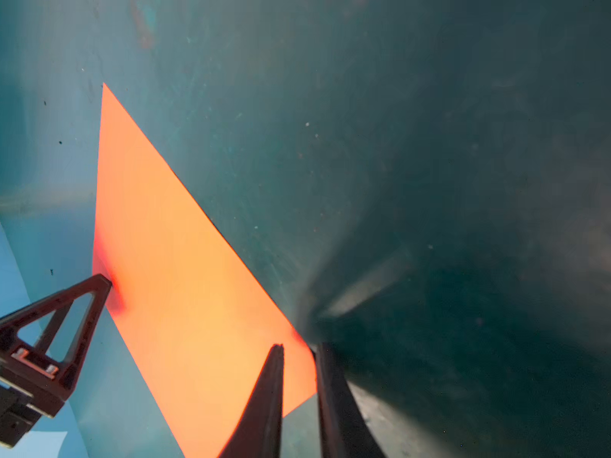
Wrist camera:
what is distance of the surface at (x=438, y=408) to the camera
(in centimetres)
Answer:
roughly 7.7 cm
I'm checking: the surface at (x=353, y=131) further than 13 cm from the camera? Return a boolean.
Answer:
false
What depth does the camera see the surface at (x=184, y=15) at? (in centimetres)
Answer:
roughly 9.5 cm
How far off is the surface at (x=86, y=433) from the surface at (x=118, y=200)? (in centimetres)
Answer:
roughly 61.1 cm
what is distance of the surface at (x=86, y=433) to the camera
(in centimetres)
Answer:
roughly 52.4 cm
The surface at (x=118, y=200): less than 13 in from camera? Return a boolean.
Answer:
true
